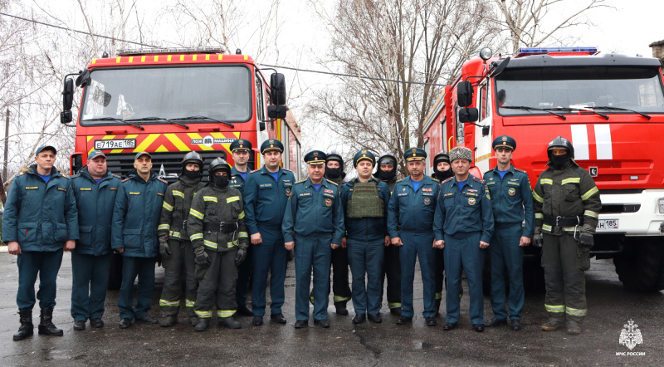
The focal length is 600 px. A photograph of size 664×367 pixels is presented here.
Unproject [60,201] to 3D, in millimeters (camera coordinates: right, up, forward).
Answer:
(-2693, -177, 5906)

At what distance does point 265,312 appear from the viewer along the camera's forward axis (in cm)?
670

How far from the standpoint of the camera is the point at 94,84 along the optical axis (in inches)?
310

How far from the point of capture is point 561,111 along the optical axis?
6.92m

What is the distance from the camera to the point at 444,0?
22.8 meters

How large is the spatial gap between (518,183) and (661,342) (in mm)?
1901

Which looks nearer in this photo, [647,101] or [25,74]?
[647,101]

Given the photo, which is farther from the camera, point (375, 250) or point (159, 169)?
point (159, 169)

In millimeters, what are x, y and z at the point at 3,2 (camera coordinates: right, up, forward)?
(-10633, 5848, 19312)

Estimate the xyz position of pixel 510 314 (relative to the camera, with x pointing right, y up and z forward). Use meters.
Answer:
(1.80, -1.32, 6.04)

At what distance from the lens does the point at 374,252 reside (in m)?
6.29

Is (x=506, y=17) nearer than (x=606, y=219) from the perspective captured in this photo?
No

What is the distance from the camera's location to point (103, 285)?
20.4 feet

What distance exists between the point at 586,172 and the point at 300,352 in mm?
3257

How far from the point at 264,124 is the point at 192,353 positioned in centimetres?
359

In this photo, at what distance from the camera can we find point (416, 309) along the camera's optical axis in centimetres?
696

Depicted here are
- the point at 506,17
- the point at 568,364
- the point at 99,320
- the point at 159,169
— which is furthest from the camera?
the point at 506,17

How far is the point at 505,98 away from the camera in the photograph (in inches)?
281

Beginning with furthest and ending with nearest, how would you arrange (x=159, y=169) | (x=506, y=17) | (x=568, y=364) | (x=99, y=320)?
(x=506, y=17)
(x=159, y=169)
(x=99, y=320)
(x=568, y=364)

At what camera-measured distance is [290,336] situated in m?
5.71

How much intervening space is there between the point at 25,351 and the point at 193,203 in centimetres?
198

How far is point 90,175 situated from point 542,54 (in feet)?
18.4

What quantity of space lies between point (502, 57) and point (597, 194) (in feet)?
8.57
